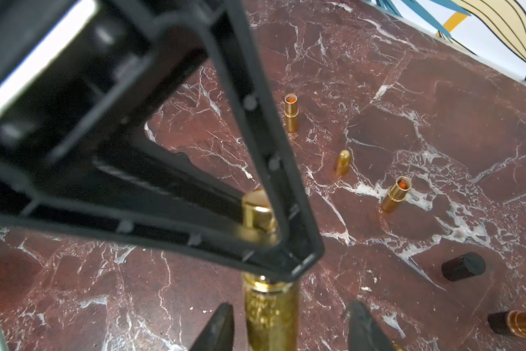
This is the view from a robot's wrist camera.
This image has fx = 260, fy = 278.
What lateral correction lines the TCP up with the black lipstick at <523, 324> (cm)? right 20.5
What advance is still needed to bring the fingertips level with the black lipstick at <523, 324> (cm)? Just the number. 8.8
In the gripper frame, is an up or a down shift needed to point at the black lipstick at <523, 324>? down
